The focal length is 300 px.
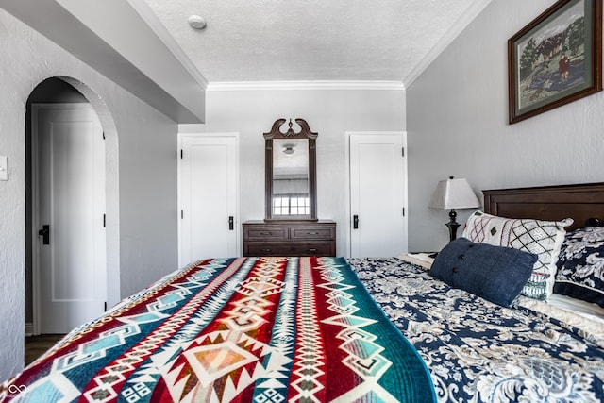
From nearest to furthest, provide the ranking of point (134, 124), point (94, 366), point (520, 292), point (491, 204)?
point (94, 366)
point (520, 292)
point (491, 204)
point (134, 124)

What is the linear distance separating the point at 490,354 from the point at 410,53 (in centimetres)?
299

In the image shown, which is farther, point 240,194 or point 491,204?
point 240,194

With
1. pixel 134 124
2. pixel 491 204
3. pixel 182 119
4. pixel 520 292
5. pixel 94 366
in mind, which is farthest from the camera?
pixel 182 119

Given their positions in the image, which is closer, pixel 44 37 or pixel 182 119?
pixel 44 37

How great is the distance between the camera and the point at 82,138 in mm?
2744

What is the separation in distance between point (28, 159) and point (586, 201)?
3.96m

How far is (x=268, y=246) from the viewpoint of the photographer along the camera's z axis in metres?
3.38

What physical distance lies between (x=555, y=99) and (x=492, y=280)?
1100mm

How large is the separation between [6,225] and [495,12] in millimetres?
3216

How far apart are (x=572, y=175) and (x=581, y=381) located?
1.25 m

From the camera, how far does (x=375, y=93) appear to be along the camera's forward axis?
3787 mm

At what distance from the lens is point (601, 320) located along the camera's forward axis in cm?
99

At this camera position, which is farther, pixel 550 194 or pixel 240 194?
pixel 240 194

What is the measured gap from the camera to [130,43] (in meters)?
2.11

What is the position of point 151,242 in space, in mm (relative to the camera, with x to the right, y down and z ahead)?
(-1515, 409, 3035)

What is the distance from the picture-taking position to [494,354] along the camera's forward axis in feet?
2.65

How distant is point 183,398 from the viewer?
644 millimetres

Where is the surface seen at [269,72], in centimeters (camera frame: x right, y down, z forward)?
(-37, -148, 345)

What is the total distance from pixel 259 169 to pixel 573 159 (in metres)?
2.96

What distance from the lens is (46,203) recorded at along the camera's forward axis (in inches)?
106

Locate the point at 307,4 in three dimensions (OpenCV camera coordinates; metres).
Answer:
(0.04, -1.48, 2.27)

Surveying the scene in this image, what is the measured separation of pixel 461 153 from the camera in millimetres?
2535
